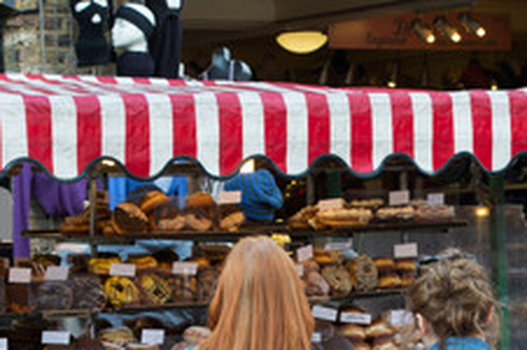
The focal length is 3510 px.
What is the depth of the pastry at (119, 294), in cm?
1538.9
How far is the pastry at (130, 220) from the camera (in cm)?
1549.4
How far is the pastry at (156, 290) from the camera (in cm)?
1558.4
